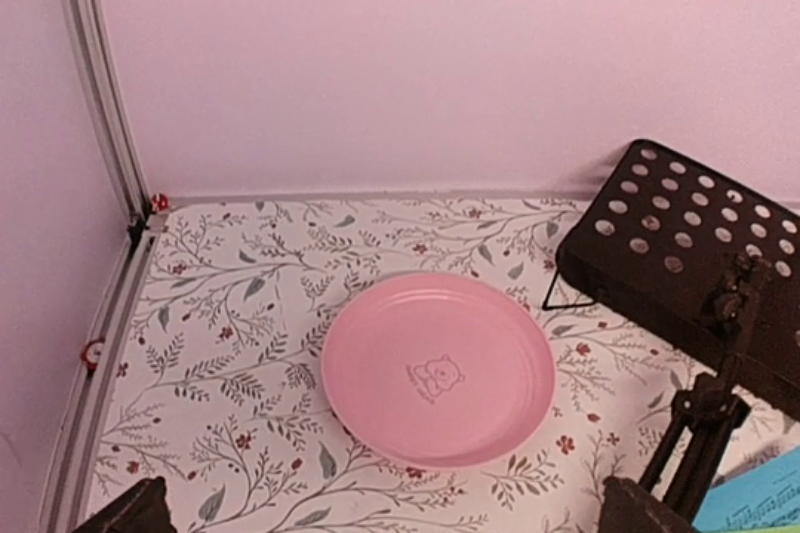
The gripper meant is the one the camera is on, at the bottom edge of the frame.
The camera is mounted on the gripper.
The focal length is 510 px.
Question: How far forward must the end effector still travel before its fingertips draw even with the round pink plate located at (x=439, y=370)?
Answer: It's 28.4 centimetres.

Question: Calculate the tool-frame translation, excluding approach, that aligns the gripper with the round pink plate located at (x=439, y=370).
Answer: Go 4.7 centimetres to the right and 18.5 centimetres down.

